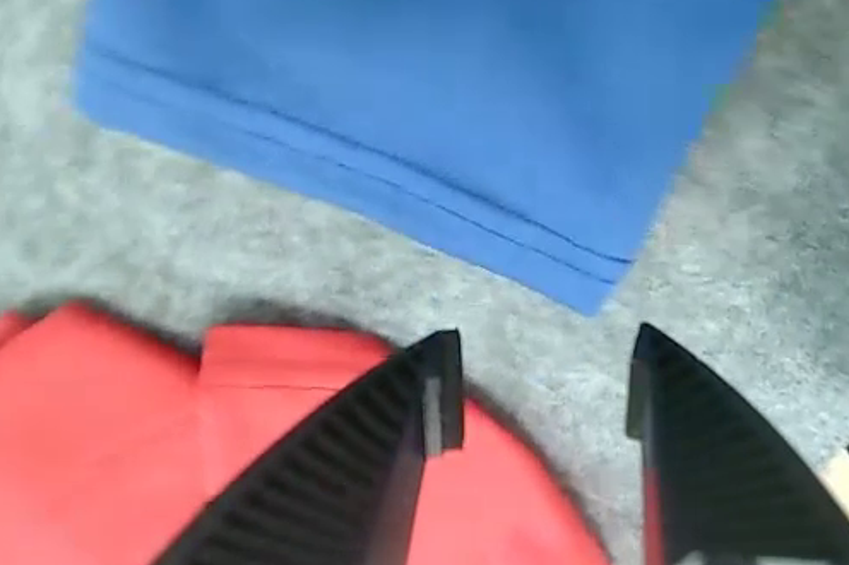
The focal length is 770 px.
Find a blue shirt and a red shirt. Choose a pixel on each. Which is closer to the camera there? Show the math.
Blue shirt: pixel (461, 16), depth ≈ 18.9 cm
Red shirt: pixel (118, 446), depth ≈ 22.2 cm
Depths: 18.9 < 22.2
Closer to the camera: blue shirt
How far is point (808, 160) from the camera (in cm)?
20.1
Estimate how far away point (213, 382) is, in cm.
21.5
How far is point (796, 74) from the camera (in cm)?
19.4
